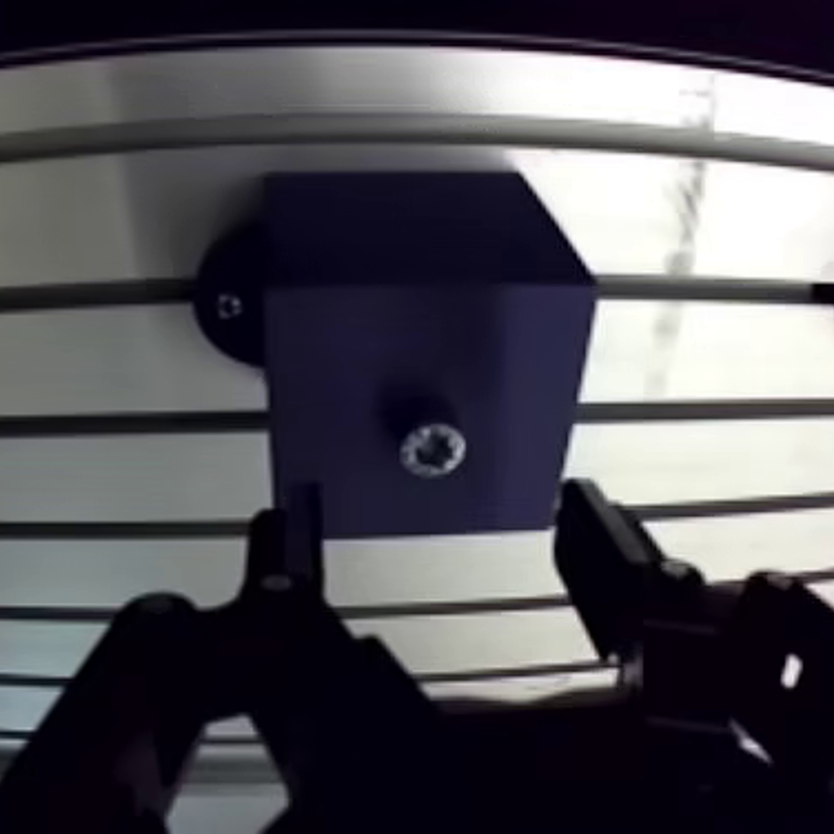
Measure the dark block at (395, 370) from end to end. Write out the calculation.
True size ≈ 9.7 cm
Edges: (392, 174), (399, 535)
Size in the image = √((399 - 392)² + (535 - 174)²) = 361 px
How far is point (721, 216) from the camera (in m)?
0.238
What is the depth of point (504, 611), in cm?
34.9
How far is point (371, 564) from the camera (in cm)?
32.9
